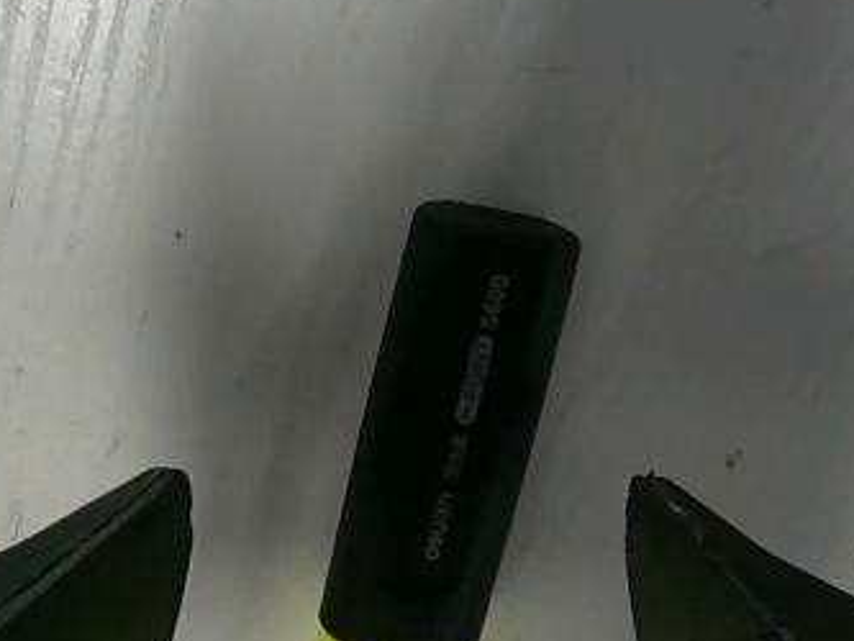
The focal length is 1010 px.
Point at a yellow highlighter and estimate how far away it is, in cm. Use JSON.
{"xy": [485, 280], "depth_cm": 13.9}
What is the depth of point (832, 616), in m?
0.091
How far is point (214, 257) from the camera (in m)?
0.148
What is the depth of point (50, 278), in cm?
14.8
